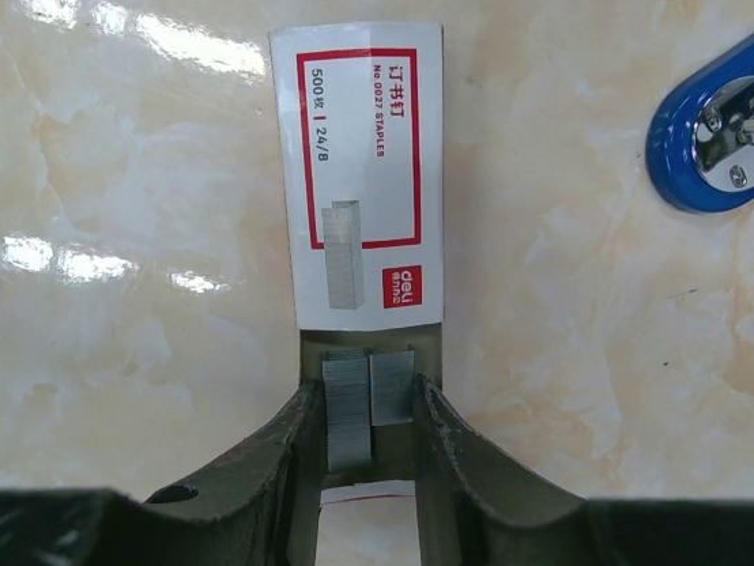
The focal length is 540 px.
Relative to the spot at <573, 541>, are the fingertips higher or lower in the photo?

higher

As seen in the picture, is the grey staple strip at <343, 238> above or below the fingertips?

above

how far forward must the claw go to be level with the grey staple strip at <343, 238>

0.6 inches

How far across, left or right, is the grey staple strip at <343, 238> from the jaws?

0.2 inches to the left

